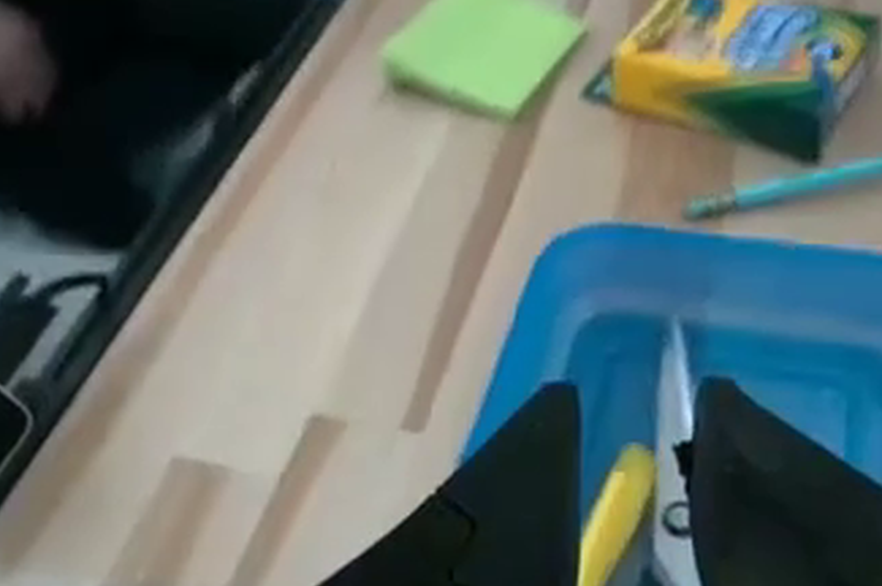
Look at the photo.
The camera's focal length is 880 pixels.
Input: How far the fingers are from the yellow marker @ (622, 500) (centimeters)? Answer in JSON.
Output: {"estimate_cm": 17.0}
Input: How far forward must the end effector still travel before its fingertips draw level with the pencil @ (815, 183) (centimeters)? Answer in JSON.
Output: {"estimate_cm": 25.2}
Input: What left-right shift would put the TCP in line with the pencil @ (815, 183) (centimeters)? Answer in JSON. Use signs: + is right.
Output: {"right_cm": 9.7}
